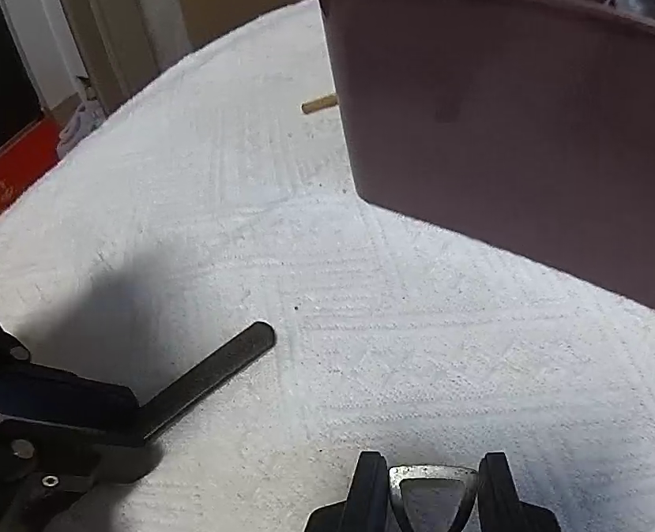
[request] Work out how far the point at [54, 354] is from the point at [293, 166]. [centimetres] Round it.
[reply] 14 cm
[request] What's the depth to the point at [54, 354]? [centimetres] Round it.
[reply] 19 cm
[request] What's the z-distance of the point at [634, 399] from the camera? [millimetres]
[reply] 130 mm
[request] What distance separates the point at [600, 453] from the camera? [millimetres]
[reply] 122 mm
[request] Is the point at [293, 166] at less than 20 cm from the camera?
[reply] Nope
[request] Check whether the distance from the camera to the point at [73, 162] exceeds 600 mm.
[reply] Nope
